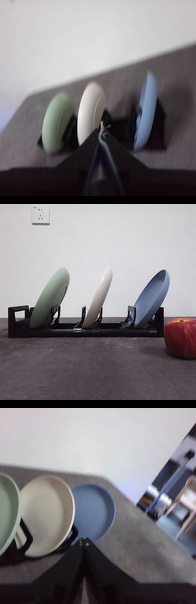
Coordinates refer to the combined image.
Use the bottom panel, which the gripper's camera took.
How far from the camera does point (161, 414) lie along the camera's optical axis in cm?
116.2

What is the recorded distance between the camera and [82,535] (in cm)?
57.5

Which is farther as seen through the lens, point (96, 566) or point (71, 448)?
point (71, 448)

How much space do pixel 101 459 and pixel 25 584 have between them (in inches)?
43.09

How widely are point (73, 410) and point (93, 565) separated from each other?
0.823m

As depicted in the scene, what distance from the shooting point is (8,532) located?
364mm

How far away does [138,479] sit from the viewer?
1.529m

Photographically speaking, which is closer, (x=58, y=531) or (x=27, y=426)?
(x=58, y=531)

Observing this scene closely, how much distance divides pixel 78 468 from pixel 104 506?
0.509m

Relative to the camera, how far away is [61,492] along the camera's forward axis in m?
0.484

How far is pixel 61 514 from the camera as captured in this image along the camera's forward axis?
0.476 m

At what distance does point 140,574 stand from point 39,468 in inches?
23.61

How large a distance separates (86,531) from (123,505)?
48.8 cm

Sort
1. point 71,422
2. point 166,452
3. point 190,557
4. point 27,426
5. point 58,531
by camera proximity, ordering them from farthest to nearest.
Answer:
point 166,452 → point 190,557 → point 71,422 → point 27,426 → point 58,531

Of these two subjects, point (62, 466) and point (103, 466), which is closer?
point (62, 466)

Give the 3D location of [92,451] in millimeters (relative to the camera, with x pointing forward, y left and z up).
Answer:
(1033, 26, 278)

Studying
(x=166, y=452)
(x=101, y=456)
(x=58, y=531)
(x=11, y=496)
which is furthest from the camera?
(x=166, y=452)

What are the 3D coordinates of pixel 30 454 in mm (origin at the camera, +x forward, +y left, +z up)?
(820, 277, 212)

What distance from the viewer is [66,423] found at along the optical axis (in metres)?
0.825

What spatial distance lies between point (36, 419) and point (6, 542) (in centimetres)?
55.2

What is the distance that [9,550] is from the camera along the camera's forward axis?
1.508 ft

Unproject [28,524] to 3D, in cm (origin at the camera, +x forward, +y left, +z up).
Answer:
(50.7, 17.6, -4.6)

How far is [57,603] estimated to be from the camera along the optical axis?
61mm
